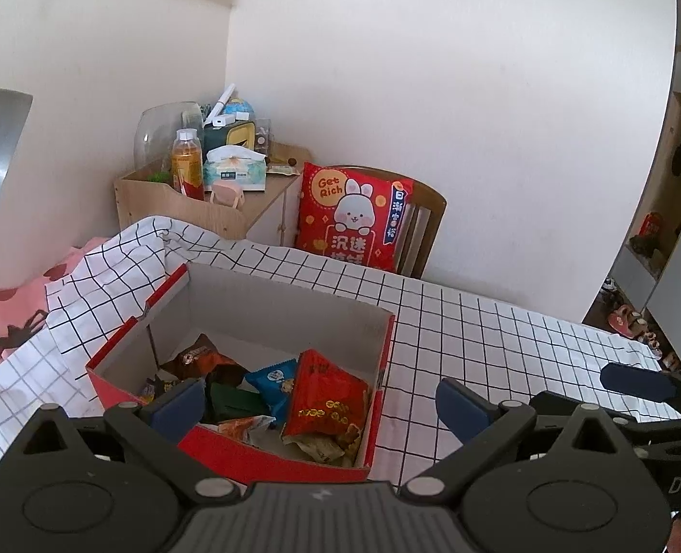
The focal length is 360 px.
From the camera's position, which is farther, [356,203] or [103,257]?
[356,203]

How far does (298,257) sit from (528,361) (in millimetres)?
463

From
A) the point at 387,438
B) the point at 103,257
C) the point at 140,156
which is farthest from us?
the point at 140,156

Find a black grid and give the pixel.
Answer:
(492, 331)

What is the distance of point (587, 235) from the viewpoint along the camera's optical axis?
3.795 ft

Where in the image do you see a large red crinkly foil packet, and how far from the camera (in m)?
(324, 398), 0.345 m

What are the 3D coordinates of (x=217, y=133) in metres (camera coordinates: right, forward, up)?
(-0.325, 0.879, 0.389)

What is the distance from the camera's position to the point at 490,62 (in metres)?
0.939

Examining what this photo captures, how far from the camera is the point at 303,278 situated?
642 millimetres

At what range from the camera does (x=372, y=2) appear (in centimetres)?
90.2

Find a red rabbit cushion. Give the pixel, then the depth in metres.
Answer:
(353, 215), 1.121 metres

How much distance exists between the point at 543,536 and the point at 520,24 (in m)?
1.301

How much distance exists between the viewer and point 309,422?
327 millimetres

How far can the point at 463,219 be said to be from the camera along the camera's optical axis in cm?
123.4

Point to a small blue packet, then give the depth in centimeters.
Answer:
(276, 379), 40.1 centimeters

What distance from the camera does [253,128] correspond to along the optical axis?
102.0cm

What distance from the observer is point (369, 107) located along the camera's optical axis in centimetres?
109.6

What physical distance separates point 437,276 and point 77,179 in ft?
4.005

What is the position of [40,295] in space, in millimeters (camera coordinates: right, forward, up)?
(-526, 470, -25)

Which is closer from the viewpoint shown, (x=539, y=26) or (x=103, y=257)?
(x=103, y=257)

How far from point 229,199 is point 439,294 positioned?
0.487 metres
